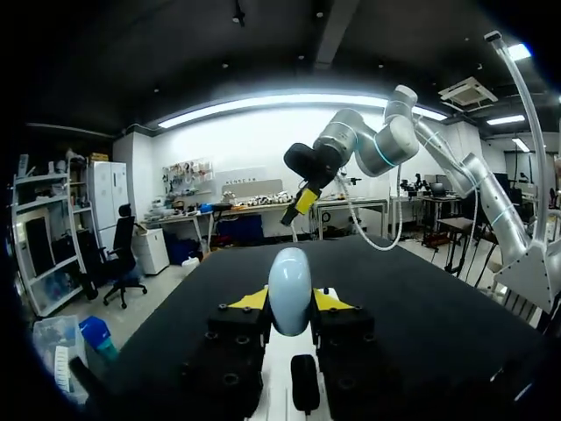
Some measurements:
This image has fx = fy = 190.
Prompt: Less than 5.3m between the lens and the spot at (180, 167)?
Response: yes

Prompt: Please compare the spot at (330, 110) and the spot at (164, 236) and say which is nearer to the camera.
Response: the spot at (164, 236)

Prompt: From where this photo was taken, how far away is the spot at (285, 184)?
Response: around 3.12m

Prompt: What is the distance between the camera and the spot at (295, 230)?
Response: around 3.29m

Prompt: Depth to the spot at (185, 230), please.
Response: around 2.92m

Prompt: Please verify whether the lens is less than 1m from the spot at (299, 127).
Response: no

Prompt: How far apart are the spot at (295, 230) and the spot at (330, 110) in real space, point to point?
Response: around 2.34m

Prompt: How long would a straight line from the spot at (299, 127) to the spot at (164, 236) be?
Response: around 3.03m

